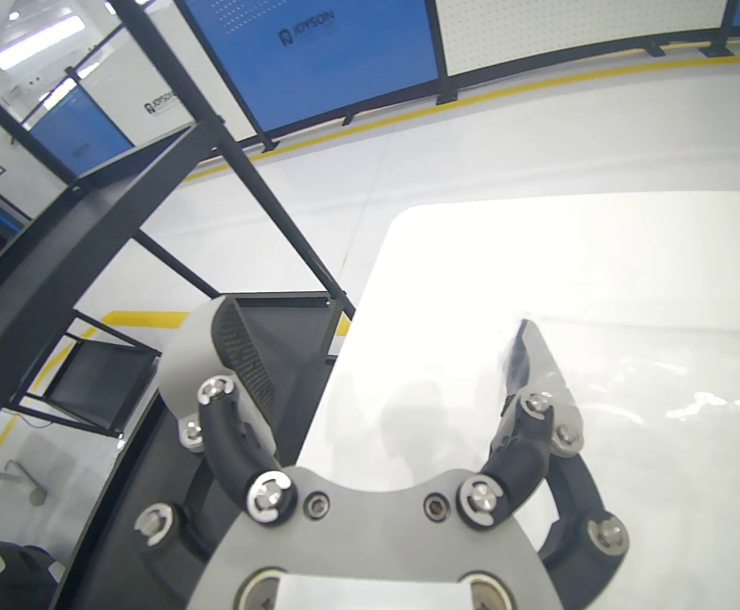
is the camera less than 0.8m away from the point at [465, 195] Nope
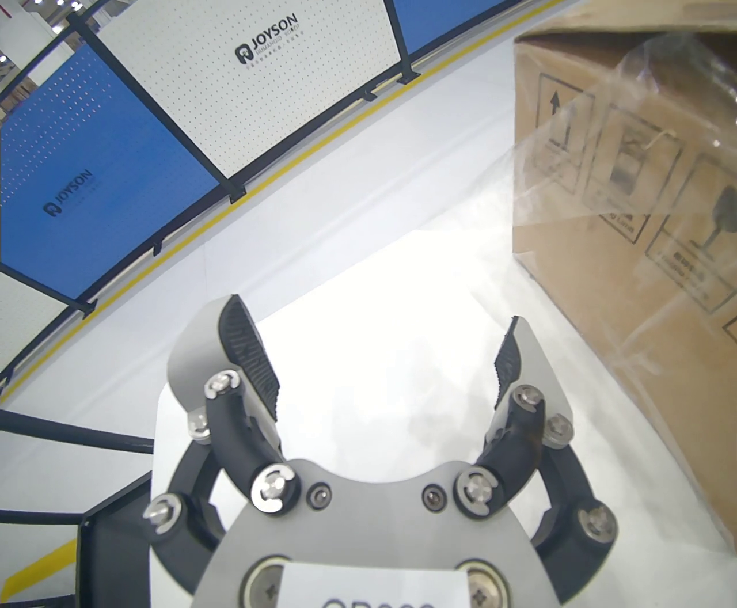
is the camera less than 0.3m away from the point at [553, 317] Yep
